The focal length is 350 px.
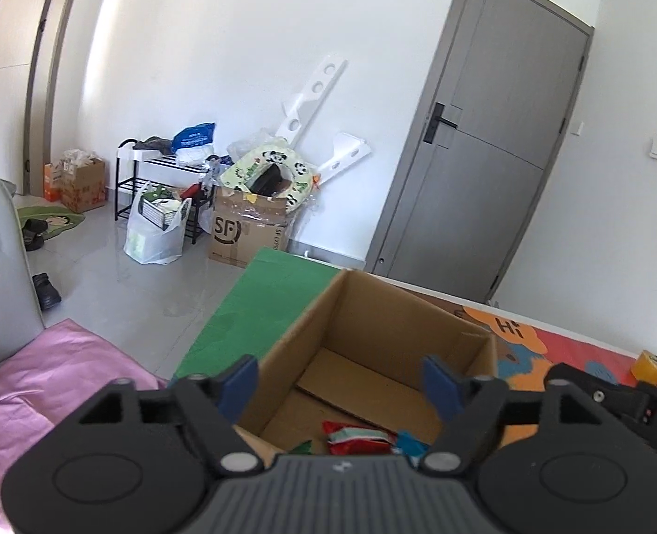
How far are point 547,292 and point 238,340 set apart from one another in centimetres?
162.7

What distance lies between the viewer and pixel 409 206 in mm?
1880

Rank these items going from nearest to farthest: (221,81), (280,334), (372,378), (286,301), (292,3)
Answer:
(372,378) < (280,334) < (286,301) < (292,3) < (221,81)

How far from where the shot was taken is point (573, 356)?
19.30 inches

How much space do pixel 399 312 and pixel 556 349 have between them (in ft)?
1.271

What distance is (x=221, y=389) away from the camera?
0.101 m

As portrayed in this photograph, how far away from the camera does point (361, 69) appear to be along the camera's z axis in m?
1.585

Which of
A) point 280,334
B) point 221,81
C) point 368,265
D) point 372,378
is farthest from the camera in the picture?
point 368,265

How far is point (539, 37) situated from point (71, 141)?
120.74 inches

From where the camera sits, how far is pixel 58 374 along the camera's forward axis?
47.6 cm

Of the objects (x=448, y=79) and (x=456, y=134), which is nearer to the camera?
(x=448, y=79)

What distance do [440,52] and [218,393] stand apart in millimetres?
1908

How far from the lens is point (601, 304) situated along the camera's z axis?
3.493 feet

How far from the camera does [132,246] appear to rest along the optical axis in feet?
5.237

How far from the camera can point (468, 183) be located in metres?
1.782

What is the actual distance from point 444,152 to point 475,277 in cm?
79.4

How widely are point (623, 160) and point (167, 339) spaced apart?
6.750ft

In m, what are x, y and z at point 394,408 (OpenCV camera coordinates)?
(0.061, 0.132, 0.302)

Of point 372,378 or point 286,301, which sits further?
point 286,301

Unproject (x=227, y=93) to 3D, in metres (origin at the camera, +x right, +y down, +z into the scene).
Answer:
(-0.562, -0.962, 1.696)

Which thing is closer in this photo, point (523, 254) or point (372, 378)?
point (372, 378)

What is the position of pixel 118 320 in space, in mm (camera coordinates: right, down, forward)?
(-877, 213, 1247)

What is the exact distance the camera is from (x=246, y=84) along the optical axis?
166.9 centimetres
